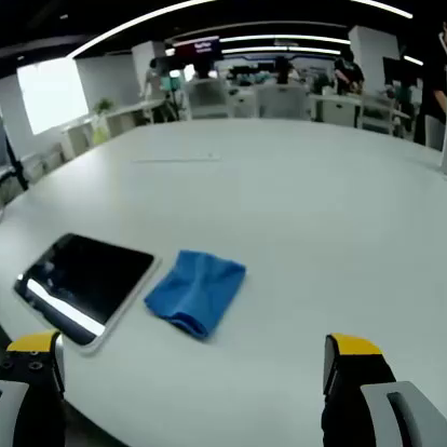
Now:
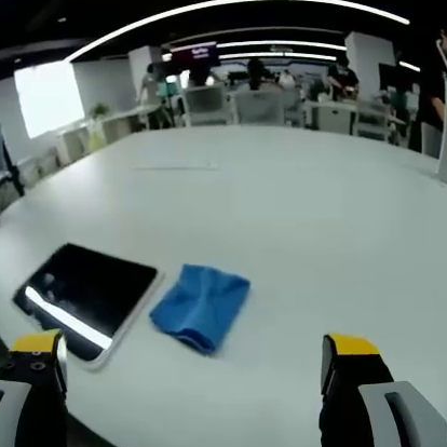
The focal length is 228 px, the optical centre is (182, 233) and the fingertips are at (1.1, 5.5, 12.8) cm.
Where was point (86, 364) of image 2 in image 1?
[81, 348]
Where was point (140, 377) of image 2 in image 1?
[133, 361]
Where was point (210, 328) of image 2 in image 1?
[203, 313]
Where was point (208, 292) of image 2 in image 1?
[202, 278]
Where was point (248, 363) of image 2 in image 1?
[243, 349]
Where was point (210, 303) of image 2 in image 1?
[204, 289]
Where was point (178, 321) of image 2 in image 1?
[172, 305]
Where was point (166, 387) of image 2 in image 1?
[159, 372]
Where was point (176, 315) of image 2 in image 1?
[170, 300]
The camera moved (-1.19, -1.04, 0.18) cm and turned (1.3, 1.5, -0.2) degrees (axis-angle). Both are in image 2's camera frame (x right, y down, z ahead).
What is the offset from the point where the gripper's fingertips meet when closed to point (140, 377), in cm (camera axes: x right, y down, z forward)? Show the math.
In image 1: (133, 361)
Lens distortion: significant, but it mostly cancels in the depth
Corrected for the turn = (133, 361) rotated by (-1.3, -1.5, 0.2) degrees = (126, 369)
Shift in x = 126 - 140 = -14 px
Pixels from centre = 126 - 182 = -56 px
Depth = (focal length × move right - pixels from centre × move ahead) / shift = (228 × (-1.19) - (-56) × 0.18) / (-14) = (-271.32 - (-10.08)) / (-14) = -261.24 / (-14) = 18.7 cm
Right of the camera ≈ -4.0 cm
Down from the camera ≈ 14.0 cm
Offset = (right, down, depth) - fingertips = (-4.0, 14.0, 18.7) - (1.1, 5.5, 12.8) = (-5.1, 8.5, 5.9) cm
Is that point where the fingertips would close? no
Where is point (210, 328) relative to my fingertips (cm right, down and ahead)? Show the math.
In image 1: (203, 313)
Lens distortion: small
Corrected for the turn = (203, 313) rotated by (-1.3, -1.5, 0.2) degrees = (197, 319)
Shift in x = 197 - 210 = -13 px
Pixels from centre = 197 - 182 = 15 px
Depth = (focal length × move right - pixels from centre × move ahead) / shift = (228 × (-1.19) - 15 × 0.18) / (-13) = (-271.32 - 2.7) / (-13) = -274.02 / (-13) = 21.1 cm
Right of the camera ≈ 2.7 cm
Down from the camera ≈ 9.4 cm
Offset = (right, down, depth) - fingertips = (2.7, 9.4, 21.1) - (1.1, 5.5, 12.8) = (1.6, 3.9, 8.3) cm
Is that point where the fingertips would close? no
